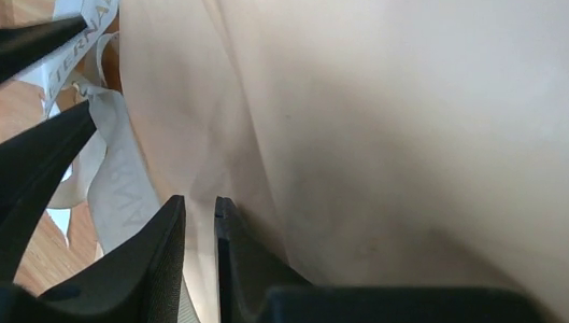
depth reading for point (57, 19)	170 mm
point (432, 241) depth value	120 mm
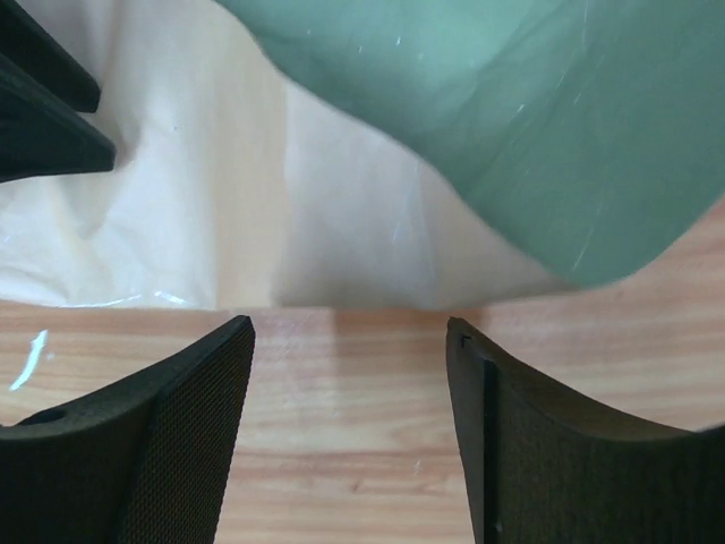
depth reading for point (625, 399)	188 mm
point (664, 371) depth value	185 mm
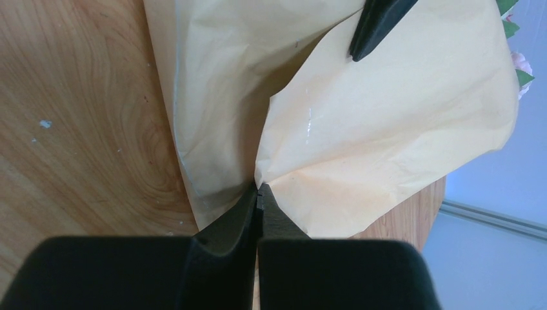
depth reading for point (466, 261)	644 mm
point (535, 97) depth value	491 mm
